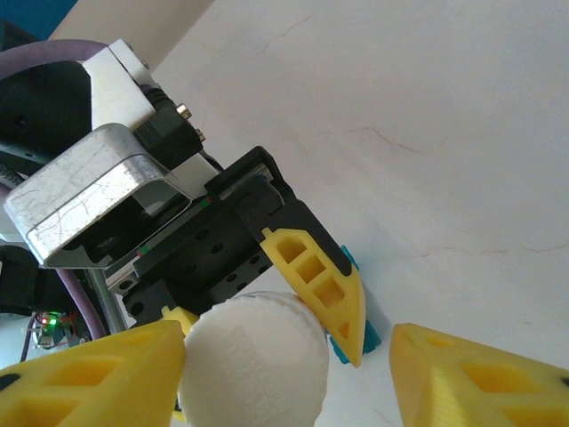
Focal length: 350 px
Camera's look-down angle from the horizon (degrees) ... 59°
